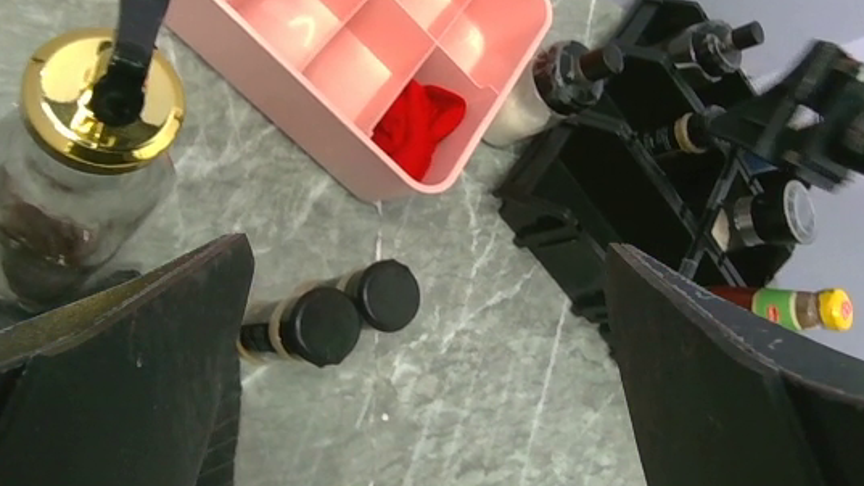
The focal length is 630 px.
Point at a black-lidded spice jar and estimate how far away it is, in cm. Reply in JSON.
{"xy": [312, 327], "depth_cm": 32.5}
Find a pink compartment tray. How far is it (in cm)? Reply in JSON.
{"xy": [345, 70], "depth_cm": 49.4}
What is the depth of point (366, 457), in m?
0.43
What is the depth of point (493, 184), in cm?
56.5
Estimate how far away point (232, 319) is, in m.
0.14
